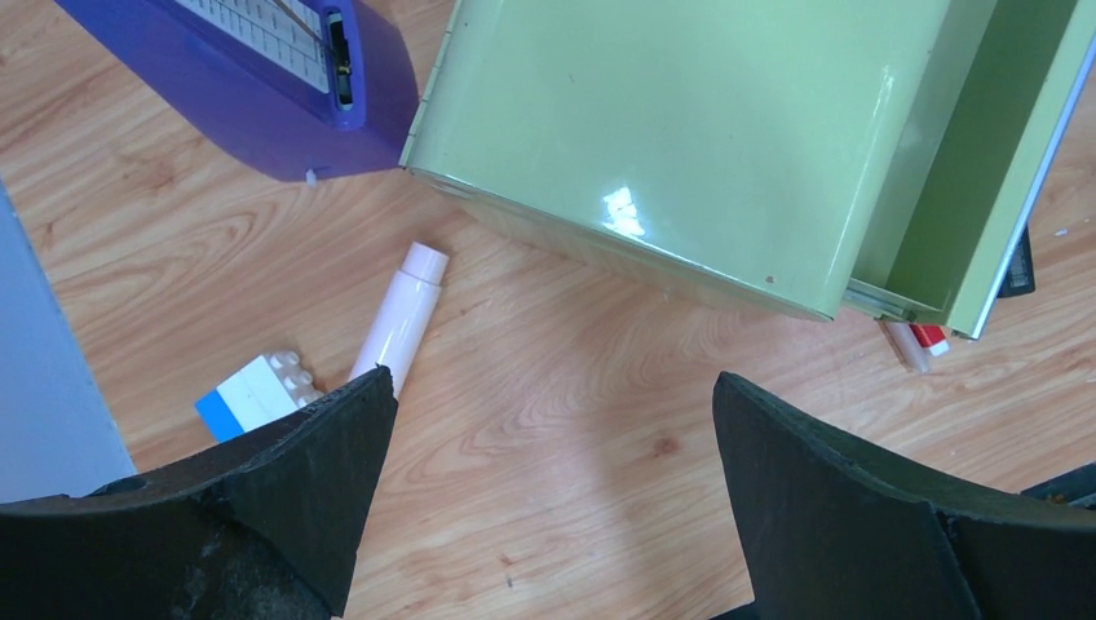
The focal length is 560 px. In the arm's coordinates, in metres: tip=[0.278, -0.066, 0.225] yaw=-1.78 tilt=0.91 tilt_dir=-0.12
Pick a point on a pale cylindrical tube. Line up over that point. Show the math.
Pale cylindrical tube: at (403, 317)
Going straight down, the gripper lands at: (589, 345)
Error right in the picture ≈ -0.114 m
Error up in the picture ≈ 0.017 m
Picture right, in the arm's axes = (cos(yaw), sin(yaw)) = (cos(-1.78), sin(-1.78)) = (-0.208, -0.978)
Picture up, in the arm's axes = (-sin(yaw), cos(yaw)) = (0.978, -0.208)
Move = error right * picture right + error up * picture up = -0.114 * (-0.208, -0.978) + 0.017 * (0.978, -0.208) = (0.040, 0.108) m
New position = tip + move = (0.278, -0.066) + (0.040, 0.108) = (0.318, 0.042) m
Distance to move = sqrt(0.040^2 + 0.108^2) = 0.115 m
Already lined up (within 0.02 m)? 0.115 >= 0.02, so no
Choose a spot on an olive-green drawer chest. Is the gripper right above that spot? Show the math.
Olive-green drawer chest: at (674, 129)
Going straight down, the gripper lands at: (589, 345)
Error right in the picture ≈ 0.033 m
Error up in the picture ≈ 0.076 m
Picture right, in the arm's axes = (cos(yaw), sin(yaw)) = (cos(-1.78), sin(-1.78)) = (-0.208, -0.978)
Picture up, in the arm's axes = (-sin(yaw), cos(yaw)) = (0.978, -0.208)
Move = error right * picture right + error up * picture up = 0.033 * (-0.208, -0.978) + 0.076 * (0.978, -0.208) = (0.067, -0.048) m
New position = tip + move = (0.278, -0.066) + (0.067, -0.048) = (0.345, -0.114) m
Distance to move = sqrt(0.067^2 + (-0.048)^2) = 0.082 m
Lined up (within 0.02 m)? 0.082 >= 0.02, so no
